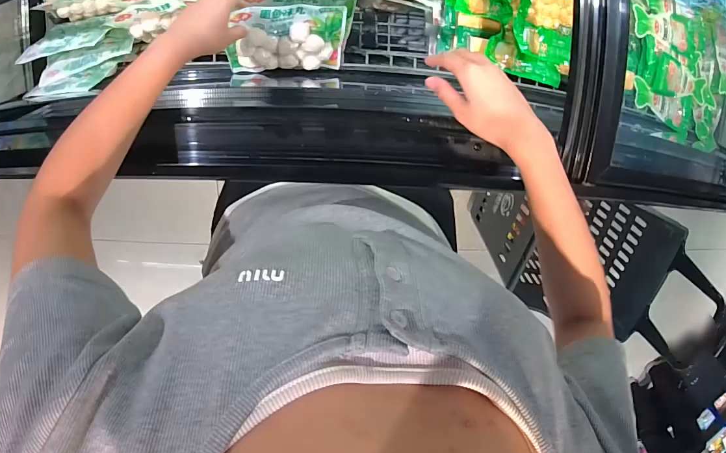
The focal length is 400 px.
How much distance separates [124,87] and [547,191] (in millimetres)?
397

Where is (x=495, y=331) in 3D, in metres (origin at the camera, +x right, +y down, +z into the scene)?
(0.076, 0.057, 0.212)

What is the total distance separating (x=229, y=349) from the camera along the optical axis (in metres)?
0.174

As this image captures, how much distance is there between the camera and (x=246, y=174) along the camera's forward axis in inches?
19.38

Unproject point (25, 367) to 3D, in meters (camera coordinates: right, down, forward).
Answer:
(-0.167, 0.074, 0.139)

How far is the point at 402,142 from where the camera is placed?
409 millimetres

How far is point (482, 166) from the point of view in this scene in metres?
0.431

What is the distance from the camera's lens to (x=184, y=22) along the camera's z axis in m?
0.345

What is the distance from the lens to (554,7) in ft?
1.963

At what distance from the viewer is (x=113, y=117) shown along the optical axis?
0.932 ft

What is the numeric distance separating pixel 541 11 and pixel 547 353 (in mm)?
631

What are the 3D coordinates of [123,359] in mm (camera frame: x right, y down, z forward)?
(-112, 65, 159)

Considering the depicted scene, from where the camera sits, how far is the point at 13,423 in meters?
0.116

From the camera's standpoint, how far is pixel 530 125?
34.3cm
